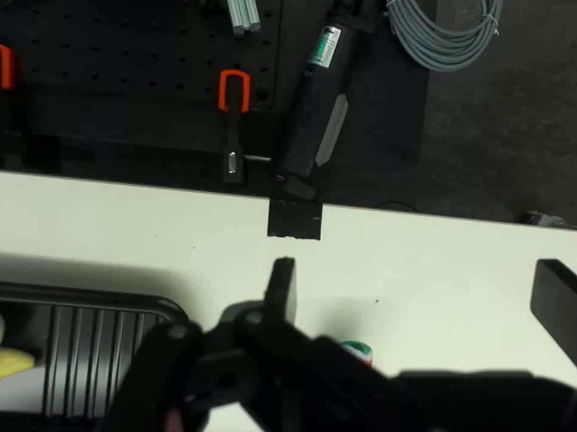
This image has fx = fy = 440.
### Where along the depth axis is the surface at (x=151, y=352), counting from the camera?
Approx. 0.103 m

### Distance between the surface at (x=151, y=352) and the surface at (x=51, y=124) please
Approx. 0.392 m

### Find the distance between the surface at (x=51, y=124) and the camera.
Approx. 0.428 m

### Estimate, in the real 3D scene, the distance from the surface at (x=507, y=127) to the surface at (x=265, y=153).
Approx. 1.028 m

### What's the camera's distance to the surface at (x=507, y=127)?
Approx. 1.214 m

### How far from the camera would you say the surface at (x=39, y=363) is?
Approx. 0.410 m

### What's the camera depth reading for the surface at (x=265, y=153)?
Approx. 0.439 m

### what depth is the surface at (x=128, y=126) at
Approx. 0.430 m

